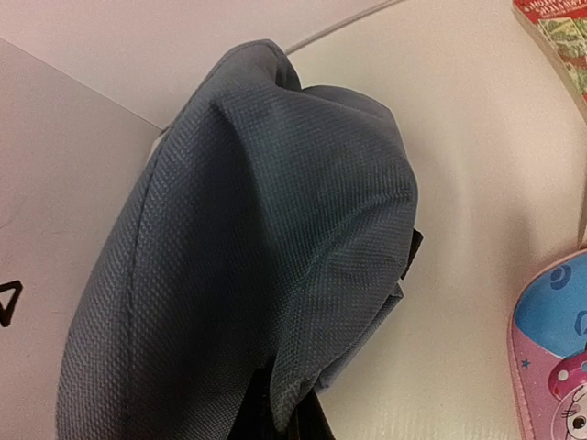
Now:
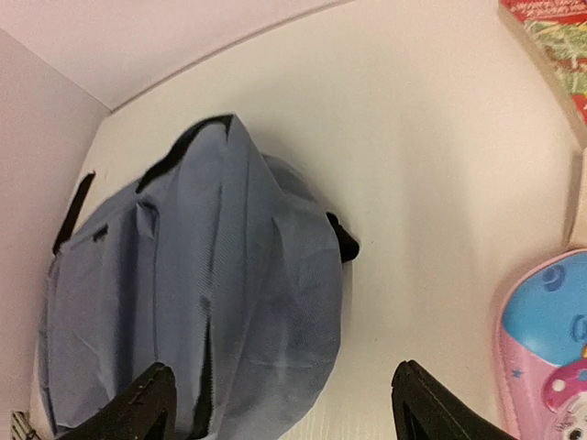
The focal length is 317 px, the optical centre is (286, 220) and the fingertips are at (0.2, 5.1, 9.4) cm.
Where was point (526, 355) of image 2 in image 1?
[534, 347]
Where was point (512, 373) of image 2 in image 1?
[521, 363]
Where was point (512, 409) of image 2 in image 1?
[523, 396]
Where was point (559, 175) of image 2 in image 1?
[577, 177]
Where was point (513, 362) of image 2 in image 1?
[522, 353]
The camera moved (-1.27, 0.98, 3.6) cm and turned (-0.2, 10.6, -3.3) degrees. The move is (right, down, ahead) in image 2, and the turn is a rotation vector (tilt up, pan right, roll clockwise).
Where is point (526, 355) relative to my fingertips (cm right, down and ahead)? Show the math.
In image 1: (534, 347)
Lens distortion: large, but it mostly cancels out here
Without the rotation = (534, 347) rotated by (0.2, -10.6, 3.3) degrees = (444, 343)
Disparity in x = 444 - 526 = -82 px
Pixels from centre = 444 - 286 = 158 px
Depth = (focal length * move right - pixels from centre * move ahead) / disparity = (317 * (-1.27) - 158 * 3.6) / (-82) = (-402.59 - 568.8) / (-82) = -971.39 / (-82) = 11.8 cm
Right of the camera ≈ 12.1 cm
Down from the camera ≈ 6.8 cm
Offset = (right, down, depth) - fingertips = (12.1, 6.8, 11.8) - (0.2, 5.1, 9.4) = (11.9, 1.7, 2.4) cm
Would closing now pinch that exact spot? no
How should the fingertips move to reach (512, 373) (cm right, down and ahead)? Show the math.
In image 1: (521, 363)
Lens distortion: large, but it mostly cancels out here
Without the rotation = (521, 363) rotated by (0.2, -10.6, 3.3) degrees = (433, 357)
Disparity in x = 433 - 512 = -79 px
Pixels from centre = 433 - 286 = 147 px
Depth = (focal length * move right - pixels from centre * move ahead) / disparity = (317 * (-1.27) - 147 * 3.6) / (-79) = (-402.59 - 529.2) / (-79) = -931.79 / (-79) = 11.8 cm
Right of the camera ≈ 11.3 cm
Down from the camera ≈ 7.7 cm
Offset = (right, down, depth) - fingertips = (11.3, 7.7, 11.8) - (0.2, 5.1, 9.4) = (11.1, 2.6, 2.4) cm
Would closing now pinch that exact spot? no
